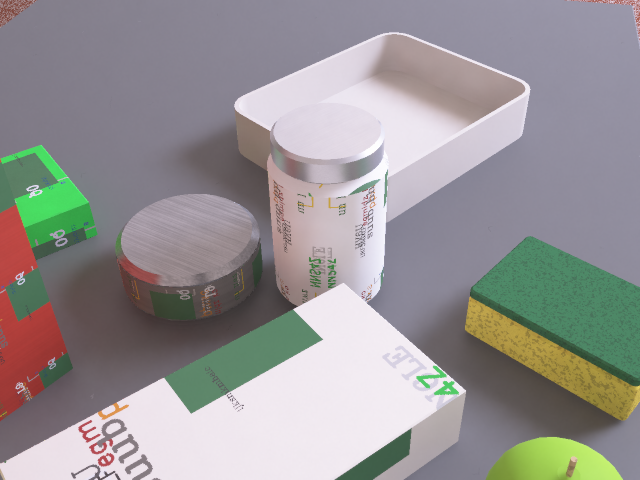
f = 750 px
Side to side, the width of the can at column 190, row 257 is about 81 mm.
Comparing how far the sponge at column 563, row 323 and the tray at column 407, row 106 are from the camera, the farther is the tray.
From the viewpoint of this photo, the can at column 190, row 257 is 427 mm away.
